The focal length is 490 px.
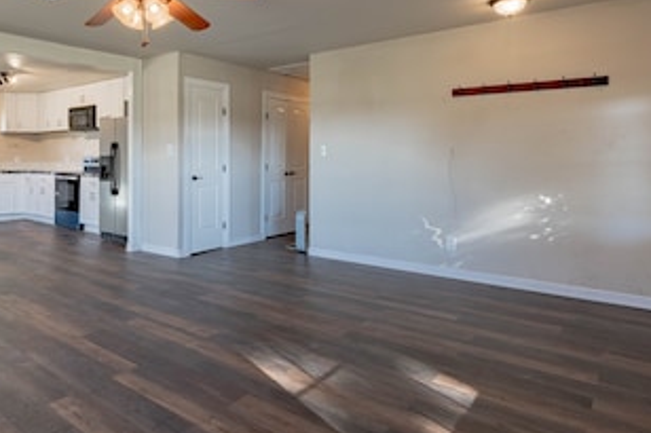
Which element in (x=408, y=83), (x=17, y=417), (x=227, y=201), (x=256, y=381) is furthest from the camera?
(x=227, y=201)

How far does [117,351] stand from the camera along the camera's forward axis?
9.17ft

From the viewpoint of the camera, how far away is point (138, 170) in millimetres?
5659

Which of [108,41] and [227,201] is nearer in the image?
[108,41]

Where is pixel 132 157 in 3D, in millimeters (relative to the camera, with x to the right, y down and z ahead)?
(-2403, -728, 5604)

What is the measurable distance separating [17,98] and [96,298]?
608cm

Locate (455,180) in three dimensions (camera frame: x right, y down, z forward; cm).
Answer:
(112, -39, 510)

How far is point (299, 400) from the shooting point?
2.49m

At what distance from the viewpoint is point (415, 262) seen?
536cm

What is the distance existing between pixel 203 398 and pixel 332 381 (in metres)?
0.68

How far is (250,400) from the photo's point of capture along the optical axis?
2.43 m

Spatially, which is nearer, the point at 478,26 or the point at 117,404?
the point at 117,404

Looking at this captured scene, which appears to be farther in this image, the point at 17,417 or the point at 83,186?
the point at 83,186

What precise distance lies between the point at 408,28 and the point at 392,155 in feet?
4.19

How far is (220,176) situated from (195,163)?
0.47 meters

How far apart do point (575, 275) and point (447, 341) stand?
1.79 m

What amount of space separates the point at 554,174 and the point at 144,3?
12.2ft

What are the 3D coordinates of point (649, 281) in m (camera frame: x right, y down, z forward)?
(2.30, 0.42, 4.53)

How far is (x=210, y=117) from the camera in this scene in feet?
19.2

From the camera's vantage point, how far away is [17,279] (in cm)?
405

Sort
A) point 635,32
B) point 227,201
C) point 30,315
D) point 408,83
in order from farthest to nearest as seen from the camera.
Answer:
1. point 227,201
2. point 408,83
3. point 635,32
4. point 30,315

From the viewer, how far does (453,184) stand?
16.8 feet

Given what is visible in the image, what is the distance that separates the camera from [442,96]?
5070 mm
